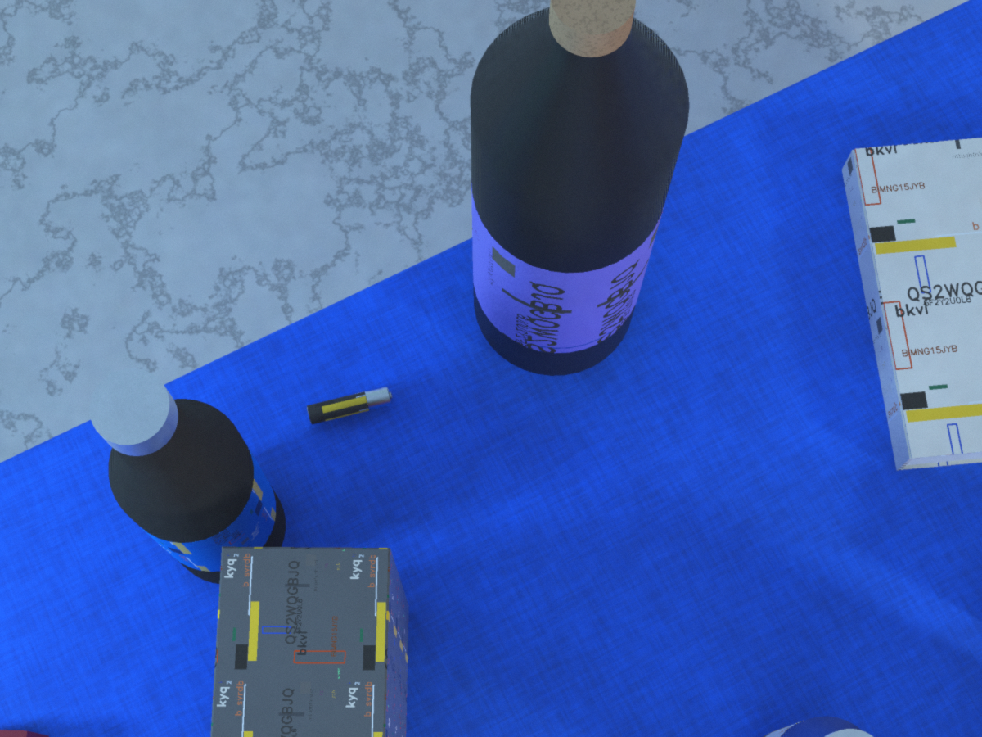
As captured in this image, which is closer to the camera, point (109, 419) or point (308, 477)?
point (109, 419)

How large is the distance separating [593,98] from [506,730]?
13.66 inches

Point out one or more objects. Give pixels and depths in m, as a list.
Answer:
- battery (349, 404): 0.797 m

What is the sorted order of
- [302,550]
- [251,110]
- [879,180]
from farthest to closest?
1. [251,110]
2. [879,180]
3. [302,550]

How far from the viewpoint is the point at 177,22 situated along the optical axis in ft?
5.85

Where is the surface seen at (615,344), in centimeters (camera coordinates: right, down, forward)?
(6.7, -1.3, 80.6)

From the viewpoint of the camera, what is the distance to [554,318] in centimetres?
72.5

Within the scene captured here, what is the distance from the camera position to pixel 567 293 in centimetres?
69.0

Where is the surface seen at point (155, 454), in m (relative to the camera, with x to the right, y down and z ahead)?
(-0.130, 0.033, 0.584)

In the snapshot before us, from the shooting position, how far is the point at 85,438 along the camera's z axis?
80.1 cm

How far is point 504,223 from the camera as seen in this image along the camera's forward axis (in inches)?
25.21

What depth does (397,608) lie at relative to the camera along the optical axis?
67.2cm

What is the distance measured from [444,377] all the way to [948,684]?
0.998ft

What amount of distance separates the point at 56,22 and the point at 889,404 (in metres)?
1.29

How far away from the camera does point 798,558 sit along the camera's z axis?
0.78m

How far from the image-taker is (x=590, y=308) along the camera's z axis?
71.4 cm

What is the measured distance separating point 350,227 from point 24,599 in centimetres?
97.5

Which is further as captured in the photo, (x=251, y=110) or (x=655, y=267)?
(x=251, y=110)
